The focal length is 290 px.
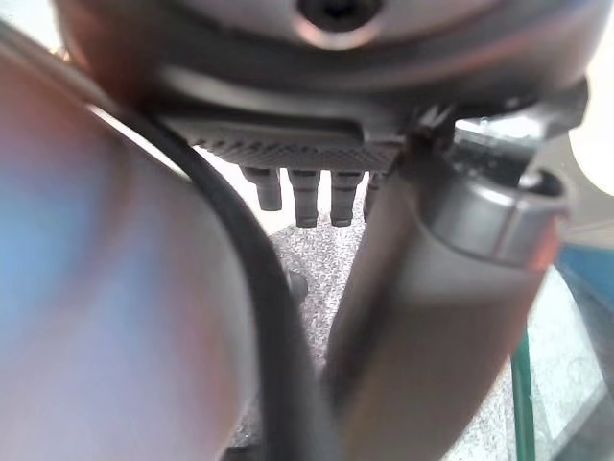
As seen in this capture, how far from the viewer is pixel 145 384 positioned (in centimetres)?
8.1

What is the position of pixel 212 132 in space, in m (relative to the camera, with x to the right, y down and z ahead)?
(-0.026, -0.026, 0.069)

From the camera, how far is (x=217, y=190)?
67 millimetres

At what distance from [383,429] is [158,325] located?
7.2 centimetres

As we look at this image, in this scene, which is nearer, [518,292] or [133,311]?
[518,292]

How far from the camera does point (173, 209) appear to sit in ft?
0.309

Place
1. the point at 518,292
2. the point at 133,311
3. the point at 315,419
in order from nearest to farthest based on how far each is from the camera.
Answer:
the point at 315,419 → the point at 518,292 → the point at 133,311

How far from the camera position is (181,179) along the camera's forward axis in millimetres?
92

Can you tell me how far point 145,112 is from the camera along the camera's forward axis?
0.066m

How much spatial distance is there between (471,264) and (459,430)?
5.7 cm

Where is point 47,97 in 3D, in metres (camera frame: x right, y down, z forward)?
(-0.070, -0.037, 0.073)

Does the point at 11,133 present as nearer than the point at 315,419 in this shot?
No

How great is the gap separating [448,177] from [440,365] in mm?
46

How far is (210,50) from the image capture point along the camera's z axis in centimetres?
5.1

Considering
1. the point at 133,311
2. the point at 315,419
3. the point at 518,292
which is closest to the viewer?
the point at 315,419

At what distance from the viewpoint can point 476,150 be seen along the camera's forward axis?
5.5 cm

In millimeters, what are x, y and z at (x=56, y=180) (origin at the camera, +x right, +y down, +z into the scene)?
(-66, -15, 72)

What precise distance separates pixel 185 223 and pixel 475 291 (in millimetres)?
87

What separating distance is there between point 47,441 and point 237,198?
6.9 cm

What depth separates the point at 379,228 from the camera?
67mm

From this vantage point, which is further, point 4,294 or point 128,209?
point 128,209

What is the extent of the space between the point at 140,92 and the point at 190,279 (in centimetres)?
5.5

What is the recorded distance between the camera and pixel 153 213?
0.090 meters
